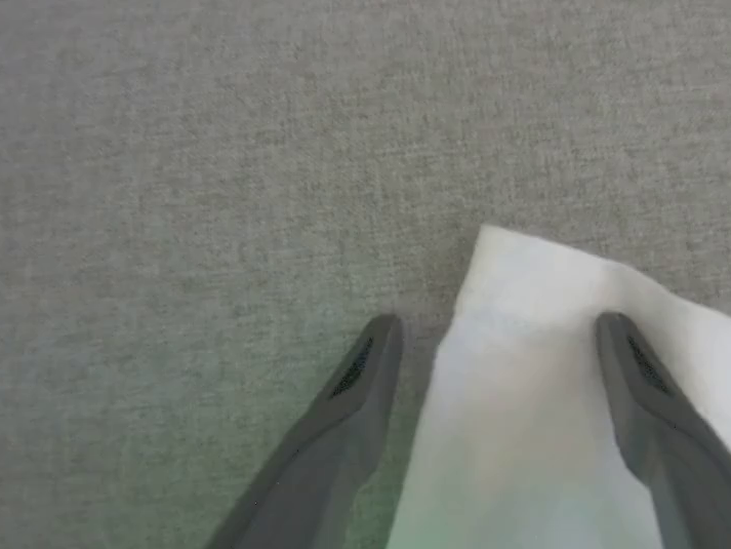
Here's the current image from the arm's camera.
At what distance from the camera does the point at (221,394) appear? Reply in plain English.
I'd estimate 125 mm.

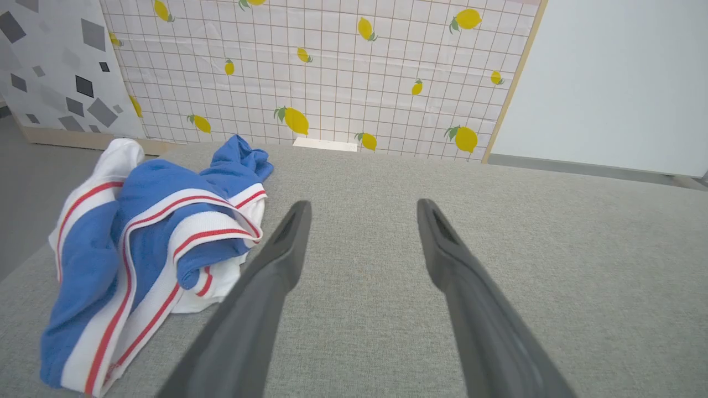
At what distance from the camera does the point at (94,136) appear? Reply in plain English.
I'd estimate 948 mm.

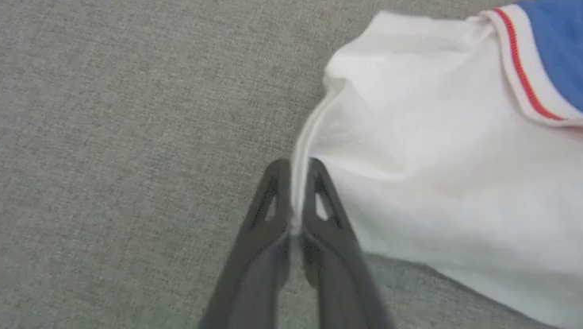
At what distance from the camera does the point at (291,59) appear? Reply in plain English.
I'd estimate 159 mm.

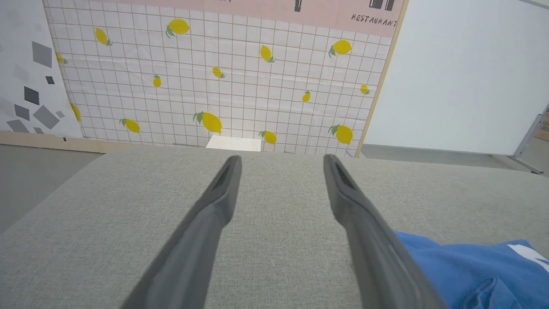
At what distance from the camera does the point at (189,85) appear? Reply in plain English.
I'd estimate 769 mm.

